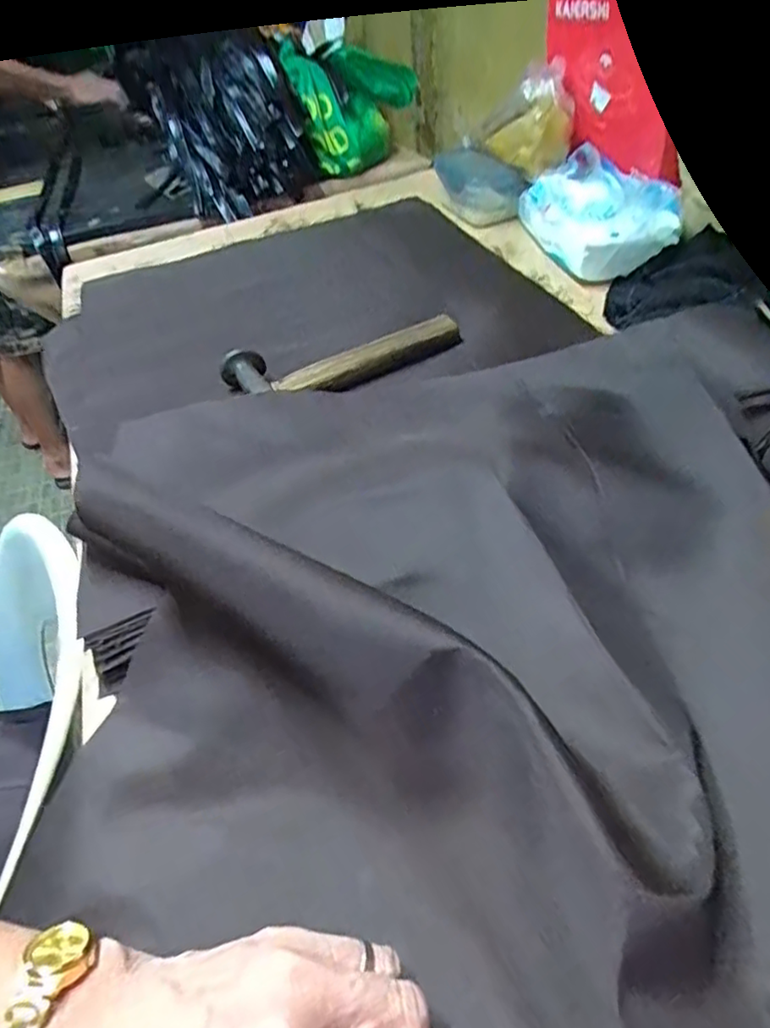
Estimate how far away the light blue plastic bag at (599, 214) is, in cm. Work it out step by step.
Opposite edges: (560, 267), (670, 185)
True size ≈ 15.4 cm
Size in pixels = √((670 - 560)² + (267 - 185)²) = 137 px
Focal length ≈ 620 px
Depth = focal length · true size / size in pixels = 620 · 15.4 / 137 = 69.7 cm
